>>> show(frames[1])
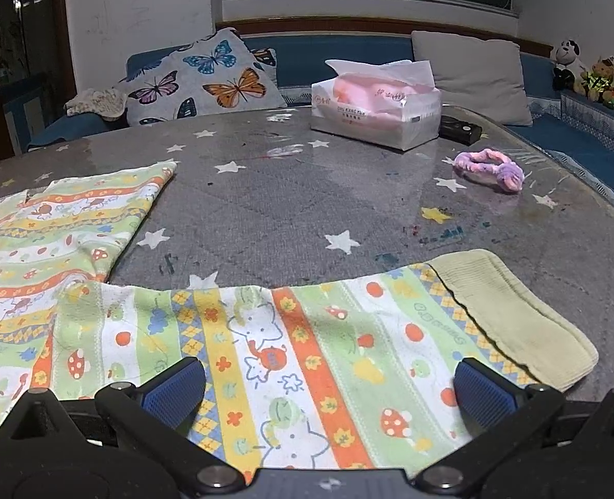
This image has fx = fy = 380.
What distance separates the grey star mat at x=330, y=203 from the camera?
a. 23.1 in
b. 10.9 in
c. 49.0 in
b
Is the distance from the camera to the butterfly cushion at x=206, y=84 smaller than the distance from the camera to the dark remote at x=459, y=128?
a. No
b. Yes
a
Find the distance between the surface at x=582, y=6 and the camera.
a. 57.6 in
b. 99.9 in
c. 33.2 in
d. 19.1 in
a
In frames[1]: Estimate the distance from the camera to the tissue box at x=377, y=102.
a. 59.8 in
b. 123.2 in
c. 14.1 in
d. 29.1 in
c
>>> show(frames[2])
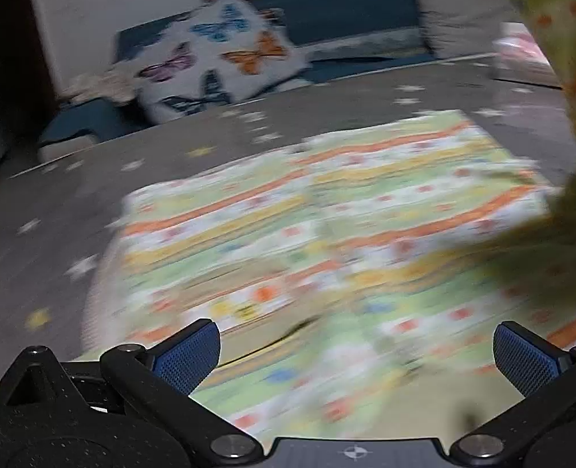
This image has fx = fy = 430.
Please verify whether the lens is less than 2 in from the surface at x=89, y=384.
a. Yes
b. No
b
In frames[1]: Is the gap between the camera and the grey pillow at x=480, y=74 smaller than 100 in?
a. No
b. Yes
b
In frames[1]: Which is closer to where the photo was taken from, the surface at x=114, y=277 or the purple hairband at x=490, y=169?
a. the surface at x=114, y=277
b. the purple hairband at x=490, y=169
a
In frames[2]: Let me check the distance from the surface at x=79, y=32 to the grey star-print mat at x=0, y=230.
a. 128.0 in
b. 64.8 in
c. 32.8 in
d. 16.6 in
b
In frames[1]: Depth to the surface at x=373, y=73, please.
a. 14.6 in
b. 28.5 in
a
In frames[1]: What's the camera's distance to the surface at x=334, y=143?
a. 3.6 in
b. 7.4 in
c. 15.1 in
c
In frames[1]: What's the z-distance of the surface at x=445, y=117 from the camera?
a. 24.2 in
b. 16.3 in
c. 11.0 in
b
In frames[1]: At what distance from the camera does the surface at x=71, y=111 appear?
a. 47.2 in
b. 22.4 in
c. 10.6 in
a
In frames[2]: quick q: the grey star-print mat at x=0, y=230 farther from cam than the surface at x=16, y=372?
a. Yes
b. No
a
